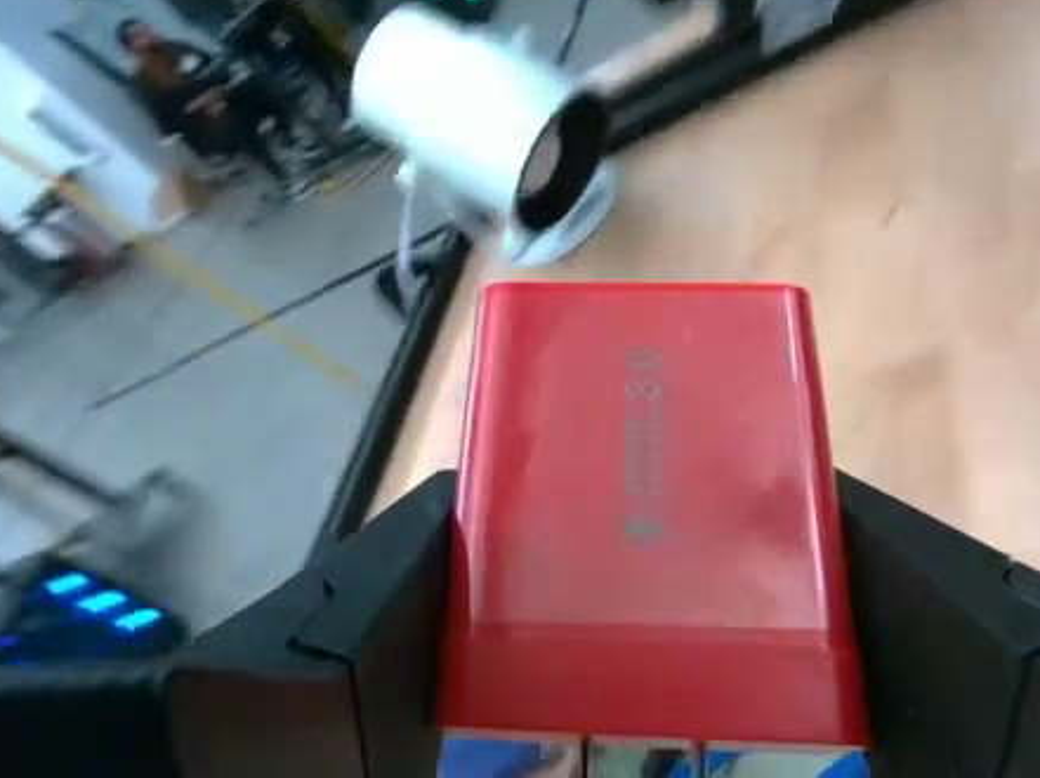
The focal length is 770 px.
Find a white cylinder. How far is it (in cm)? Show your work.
Pixel: (463, 102)
Endpoints: (438, 176), (513, 47)
Size in pixels = √((513 − 438)² + (176 − 47)²) = 149 px
Real size ≈ 9.5 cm
Distance from the camera = focal length × real size / size in pixels = 770 × 9.5 / 149 = 49.1 cm
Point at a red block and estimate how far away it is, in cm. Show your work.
Pixel: (652, 625)
Endpoints: (459, 506), (838, 517)
Size in pixels = √((838 − 459)² + (517 − 506)²) = 379 px
Real size ≈ 4.4 cm
Distance from the camera = focal length × real size / size in pixels = 770 × 4.4 / 379 = 8.9 cm
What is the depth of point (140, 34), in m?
4.242
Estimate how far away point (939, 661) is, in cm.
7.1
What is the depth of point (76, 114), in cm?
452.5
